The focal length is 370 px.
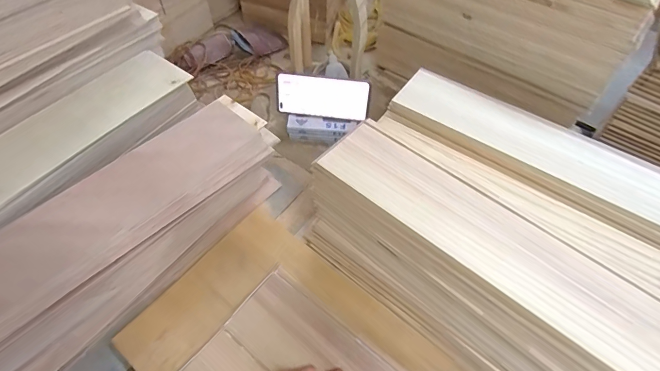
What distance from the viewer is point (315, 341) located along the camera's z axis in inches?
18.21

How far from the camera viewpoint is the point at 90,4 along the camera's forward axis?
450 mm

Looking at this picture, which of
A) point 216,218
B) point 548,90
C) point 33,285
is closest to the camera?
point 33,285

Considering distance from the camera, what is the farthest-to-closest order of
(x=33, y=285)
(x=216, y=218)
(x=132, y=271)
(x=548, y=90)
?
(x=548, y=90) > (x=216, y=218) > (x=132, y=271) > (x=33, y=285)

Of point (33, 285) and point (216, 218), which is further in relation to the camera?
point (216, 218)

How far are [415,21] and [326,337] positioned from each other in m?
0.541

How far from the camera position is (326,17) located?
80.4 cm

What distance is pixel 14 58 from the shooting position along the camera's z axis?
41.7 centimetres

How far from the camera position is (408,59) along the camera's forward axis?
0.716 metres

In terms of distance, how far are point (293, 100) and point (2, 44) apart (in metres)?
0.385

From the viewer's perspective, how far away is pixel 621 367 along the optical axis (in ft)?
0.974

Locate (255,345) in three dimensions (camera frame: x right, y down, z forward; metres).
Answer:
(-0.093, 0.200, 0.458)

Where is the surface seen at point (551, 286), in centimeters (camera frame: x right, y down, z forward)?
(19.8, 9.0, 32.9)

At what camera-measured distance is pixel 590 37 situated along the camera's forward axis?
50.6cm

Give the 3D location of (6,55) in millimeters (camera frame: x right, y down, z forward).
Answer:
(-362, -146, 410)

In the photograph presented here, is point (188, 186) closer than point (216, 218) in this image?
Yes

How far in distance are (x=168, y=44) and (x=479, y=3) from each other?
61.1 centimetres

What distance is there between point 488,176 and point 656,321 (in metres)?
0.229

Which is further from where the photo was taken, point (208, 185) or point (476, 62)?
point (476, 62)

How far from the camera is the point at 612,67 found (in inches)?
20.14

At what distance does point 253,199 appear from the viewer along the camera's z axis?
1.939 ft

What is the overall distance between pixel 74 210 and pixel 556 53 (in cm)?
67.3

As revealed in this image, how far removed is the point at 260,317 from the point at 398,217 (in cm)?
23.4
